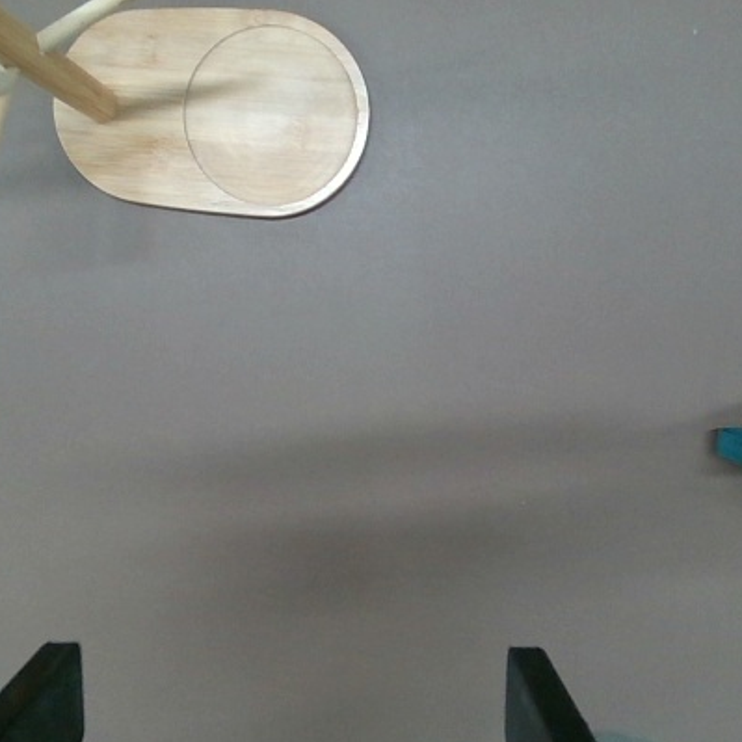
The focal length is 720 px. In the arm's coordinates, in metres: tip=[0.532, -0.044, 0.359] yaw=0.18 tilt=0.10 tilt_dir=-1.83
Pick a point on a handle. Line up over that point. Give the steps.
Handle: at (735, 443)
Going straight down, the gripper lands at: (349, 383)
Gap right in the picture ≈ 0.264 m
Gap up in the picture ≈ -0.040 m
Picture right, in the arm's axes = (cos(yaw), sin(yaw)) = (cos(0.18), sin(0.18)) = (0.984, 0.179)
Picture up, in the arm's axes = (-sin(yaw), cos(yaw)) = (-0.179, 0.984)
Move = gap right × picture right + gap up × picture up = 0.264 × (0.984, 0.179) + (-0.040) × (-0.179, 0.984) = (0.267, 0.008) m
New position = tip + move = (0.532, -0.044) + (0.267, 0.008) = (0.799, -0.036) m
Length of the move = √(0.267² + 0.008²) = 0.267 m
Already lined up (within 0.02 m)? 0.267 ≥ 0.02, so no
